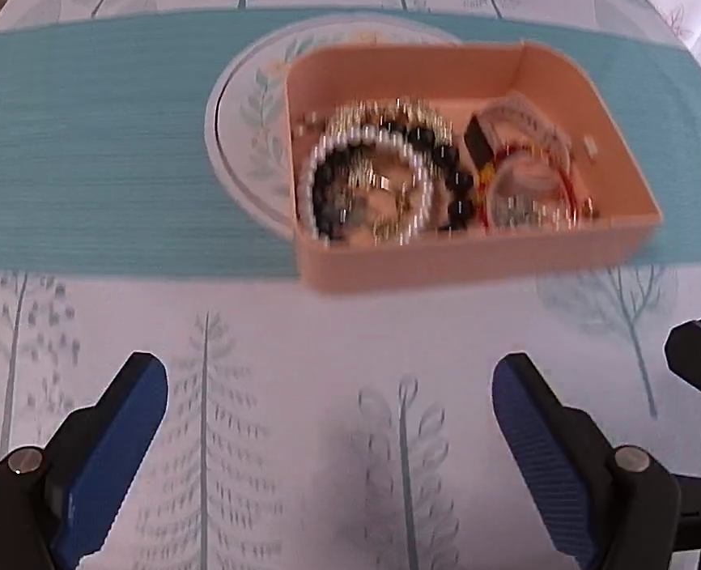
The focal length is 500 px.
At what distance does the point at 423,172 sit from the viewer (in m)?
0.264

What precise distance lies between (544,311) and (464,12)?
275mm

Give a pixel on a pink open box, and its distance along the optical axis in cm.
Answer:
[466, 260], 23.4 cm

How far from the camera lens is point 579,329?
25.3 centimetres

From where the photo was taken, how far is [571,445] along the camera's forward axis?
0.275 ft

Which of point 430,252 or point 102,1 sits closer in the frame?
point 430,252

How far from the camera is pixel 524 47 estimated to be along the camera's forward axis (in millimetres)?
280

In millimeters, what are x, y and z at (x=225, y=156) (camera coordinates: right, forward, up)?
(-76, 287, 77)

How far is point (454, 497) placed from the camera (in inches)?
8.36

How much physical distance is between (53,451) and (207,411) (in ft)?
0.487

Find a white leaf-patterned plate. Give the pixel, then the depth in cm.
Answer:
(248, 130), 29.8 cm

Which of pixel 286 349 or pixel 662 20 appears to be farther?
pixel 662 20

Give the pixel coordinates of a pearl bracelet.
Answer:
[369,195]

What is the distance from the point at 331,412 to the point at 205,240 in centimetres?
11.4

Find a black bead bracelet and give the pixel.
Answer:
(450, 171)

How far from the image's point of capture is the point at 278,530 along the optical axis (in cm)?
20.1

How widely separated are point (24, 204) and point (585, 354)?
0.341 metres

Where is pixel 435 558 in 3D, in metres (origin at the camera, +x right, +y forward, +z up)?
(0.039, 0.199, -0.125)

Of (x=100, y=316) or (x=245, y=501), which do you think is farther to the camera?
(x=100, y=316)

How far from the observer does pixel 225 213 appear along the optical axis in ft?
0.885

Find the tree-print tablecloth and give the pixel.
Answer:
(215, 478)

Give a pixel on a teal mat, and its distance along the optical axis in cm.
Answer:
(86, 163), 27.8 cm

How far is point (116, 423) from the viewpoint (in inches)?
3.51
